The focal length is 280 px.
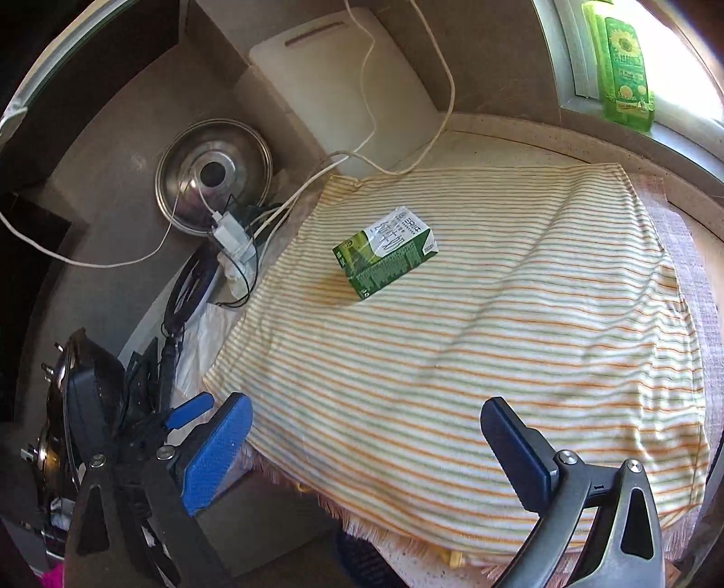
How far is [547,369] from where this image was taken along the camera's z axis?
180mm

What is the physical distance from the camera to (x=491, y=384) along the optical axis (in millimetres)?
199

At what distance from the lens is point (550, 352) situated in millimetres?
186

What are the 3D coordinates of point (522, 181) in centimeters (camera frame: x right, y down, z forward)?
(22.4, -18.8, 31.6)

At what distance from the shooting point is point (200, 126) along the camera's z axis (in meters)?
0.466

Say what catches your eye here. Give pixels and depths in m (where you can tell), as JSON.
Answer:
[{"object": "striped cloth", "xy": [453, 362], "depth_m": 0.225}, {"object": "green bottle", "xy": [627, 68]}, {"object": "blue basket", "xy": [362, 561]}]

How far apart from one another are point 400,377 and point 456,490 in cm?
11.3

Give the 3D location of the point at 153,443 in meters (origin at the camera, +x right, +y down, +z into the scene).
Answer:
(-0.186, 0.114, 0.172)

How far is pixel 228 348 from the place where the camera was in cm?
38.4

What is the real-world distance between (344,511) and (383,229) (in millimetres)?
302

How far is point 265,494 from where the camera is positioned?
1.300 feet

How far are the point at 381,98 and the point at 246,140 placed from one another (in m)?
0.344

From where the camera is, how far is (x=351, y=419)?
245 millimetres

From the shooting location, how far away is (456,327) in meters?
0.248

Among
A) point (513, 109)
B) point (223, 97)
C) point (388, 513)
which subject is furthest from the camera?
point (223, 97)

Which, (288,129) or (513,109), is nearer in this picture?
(513,109)

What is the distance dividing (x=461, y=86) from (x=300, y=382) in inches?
22.82

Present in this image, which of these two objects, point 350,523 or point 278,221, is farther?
point 278,221
